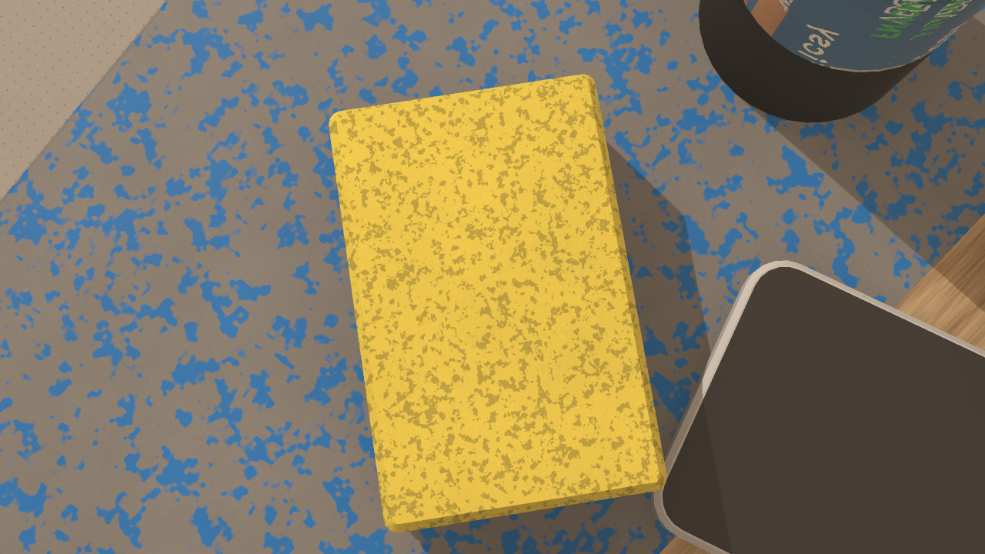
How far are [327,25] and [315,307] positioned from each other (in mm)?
78

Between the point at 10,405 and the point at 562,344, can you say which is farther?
the point at 10,405

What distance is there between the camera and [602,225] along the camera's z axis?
253mm

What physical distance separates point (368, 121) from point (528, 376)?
72mm

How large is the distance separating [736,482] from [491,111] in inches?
4.34

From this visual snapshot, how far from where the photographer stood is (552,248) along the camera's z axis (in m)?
0.252

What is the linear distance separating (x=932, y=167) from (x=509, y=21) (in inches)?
4.78

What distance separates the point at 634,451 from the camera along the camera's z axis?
9.62 inches

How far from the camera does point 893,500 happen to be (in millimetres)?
267

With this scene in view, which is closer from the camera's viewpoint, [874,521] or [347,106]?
[874,521]

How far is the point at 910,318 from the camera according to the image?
10.83 inches

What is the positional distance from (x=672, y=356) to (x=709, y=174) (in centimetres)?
5.0

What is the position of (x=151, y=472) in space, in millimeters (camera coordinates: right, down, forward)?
(-88, 50, 277)

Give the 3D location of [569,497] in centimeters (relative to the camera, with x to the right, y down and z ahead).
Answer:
(1.8, 5.0, 24.3)

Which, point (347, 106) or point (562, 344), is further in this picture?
point (347, 106)

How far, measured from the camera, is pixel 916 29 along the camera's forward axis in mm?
227

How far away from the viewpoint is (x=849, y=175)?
0.948 feet

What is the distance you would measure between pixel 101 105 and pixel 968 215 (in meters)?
0.236

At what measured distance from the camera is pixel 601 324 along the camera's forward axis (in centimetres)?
24.9

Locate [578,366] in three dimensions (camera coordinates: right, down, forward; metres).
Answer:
(0.020, 0.021, 0.247)

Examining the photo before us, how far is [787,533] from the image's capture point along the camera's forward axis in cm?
26.6
